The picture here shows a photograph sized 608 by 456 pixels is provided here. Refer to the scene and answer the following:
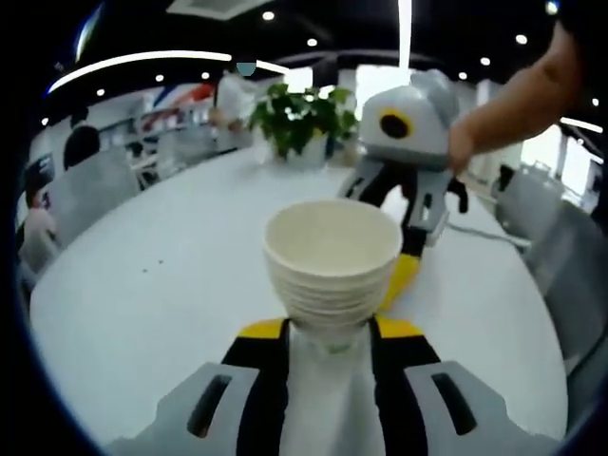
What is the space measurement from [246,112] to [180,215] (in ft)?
3.393

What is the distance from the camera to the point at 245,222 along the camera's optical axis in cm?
34.2

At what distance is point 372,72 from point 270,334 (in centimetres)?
582.0

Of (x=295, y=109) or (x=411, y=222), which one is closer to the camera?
(x=411, y=222)

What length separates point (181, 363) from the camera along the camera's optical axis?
0.408 ft

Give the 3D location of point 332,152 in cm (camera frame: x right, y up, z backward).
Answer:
(3.3, 29.7, -70.1)

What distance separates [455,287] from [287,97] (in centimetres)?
59.6

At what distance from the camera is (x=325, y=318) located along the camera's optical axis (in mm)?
95

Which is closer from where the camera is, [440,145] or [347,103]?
[440,145]

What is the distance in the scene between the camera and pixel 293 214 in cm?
12.1

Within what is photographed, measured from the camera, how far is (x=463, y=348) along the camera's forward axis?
141 mm

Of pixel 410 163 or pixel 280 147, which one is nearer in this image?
pixel 410 163

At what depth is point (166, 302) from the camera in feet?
0.593

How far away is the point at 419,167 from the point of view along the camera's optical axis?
16.5 centimetres

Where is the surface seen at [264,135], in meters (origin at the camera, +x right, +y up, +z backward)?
(-0.202, 0.336, -0.613)

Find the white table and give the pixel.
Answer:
[142, 285]

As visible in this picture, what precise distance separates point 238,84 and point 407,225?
4.837 feet

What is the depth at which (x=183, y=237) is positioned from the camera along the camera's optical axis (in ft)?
0.989
